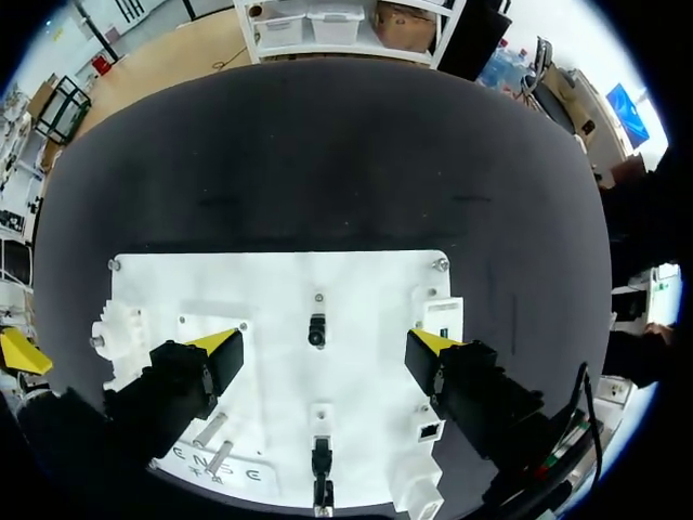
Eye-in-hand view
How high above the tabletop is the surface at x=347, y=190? 0.0in
